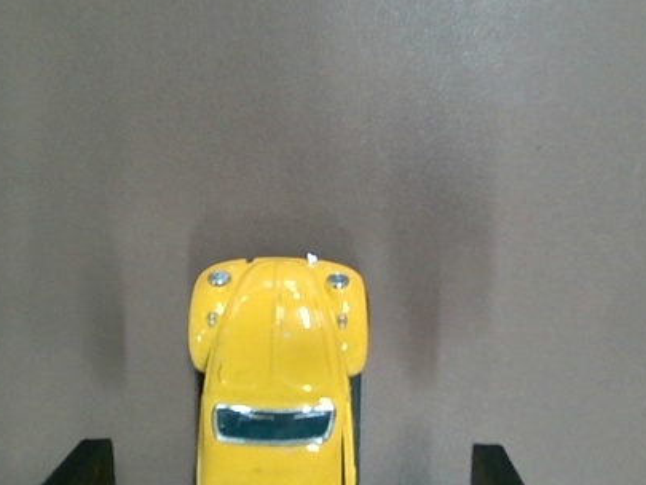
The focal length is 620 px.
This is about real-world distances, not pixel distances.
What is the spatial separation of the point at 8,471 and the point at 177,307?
0.228 ft

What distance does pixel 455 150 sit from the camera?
172 mm

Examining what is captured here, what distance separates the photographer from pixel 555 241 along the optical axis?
0.174 metres

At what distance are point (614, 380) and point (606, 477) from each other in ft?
0.097

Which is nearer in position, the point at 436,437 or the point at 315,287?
the point at 315,287

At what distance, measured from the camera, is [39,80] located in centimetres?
17.0

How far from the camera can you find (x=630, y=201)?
6.80 inches

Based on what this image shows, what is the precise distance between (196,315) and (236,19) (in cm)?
8.1

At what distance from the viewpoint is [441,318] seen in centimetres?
17.6

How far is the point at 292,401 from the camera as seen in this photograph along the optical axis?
0.482ft

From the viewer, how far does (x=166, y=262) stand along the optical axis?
6.91 inches

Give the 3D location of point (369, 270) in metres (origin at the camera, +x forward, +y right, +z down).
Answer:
(0.175, 0.013, 0.008)

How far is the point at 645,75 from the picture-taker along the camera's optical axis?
16.9 centimetres

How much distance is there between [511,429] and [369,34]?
12.0cm

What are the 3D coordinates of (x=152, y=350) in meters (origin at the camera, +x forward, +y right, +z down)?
(0.178, -0.049, 0.031)

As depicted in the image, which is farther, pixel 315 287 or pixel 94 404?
pixel 94 404

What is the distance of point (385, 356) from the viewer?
178mm

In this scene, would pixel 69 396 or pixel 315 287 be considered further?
pixel 69 396

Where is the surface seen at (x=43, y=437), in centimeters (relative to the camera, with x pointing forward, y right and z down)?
(18.0, -8.0, 5.6)

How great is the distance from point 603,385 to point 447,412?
0.046 m

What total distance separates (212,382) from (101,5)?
10.6cm
